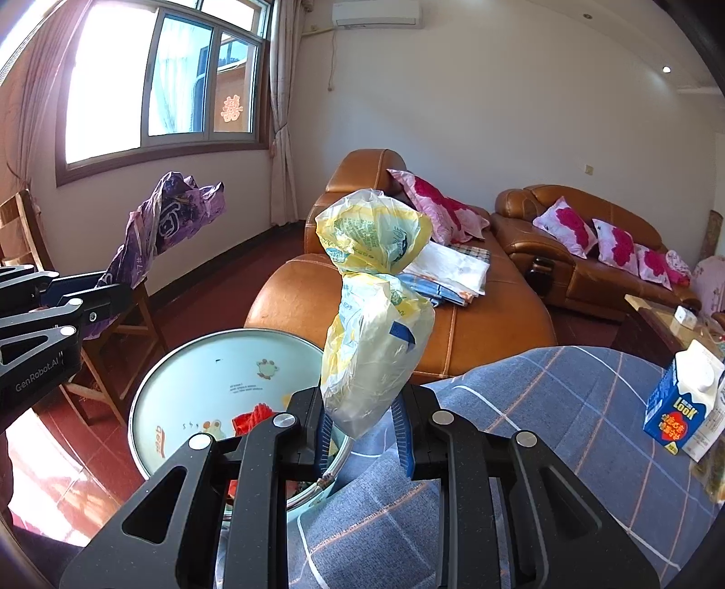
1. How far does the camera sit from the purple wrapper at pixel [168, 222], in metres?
0.150 metres or so.
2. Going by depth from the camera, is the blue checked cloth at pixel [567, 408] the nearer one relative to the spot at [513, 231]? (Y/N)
Y
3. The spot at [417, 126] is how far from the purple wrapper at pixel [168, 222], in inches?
Somewhere around 97.9 inches.
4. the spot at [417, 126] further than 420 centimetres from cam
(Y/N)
N
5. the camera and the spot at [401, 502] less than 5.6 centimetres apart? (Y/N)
N
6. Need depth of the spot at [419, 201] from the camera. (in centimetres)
129.1 centimetres.
